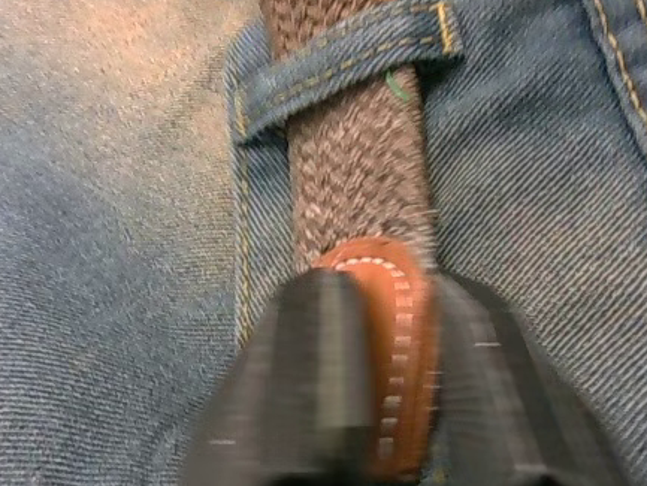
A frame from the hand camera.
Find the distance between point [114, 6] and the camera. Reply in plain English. The camera sees point [114, 6] at a depth of 14.5 cm.
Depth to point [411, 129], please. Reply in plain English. The camera is separated from point [411, 129] by 10.2 cm.
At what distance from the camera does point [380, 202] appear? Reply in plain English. Along the camera's viewing axis, point [380, 202] is 9.9 cm out.
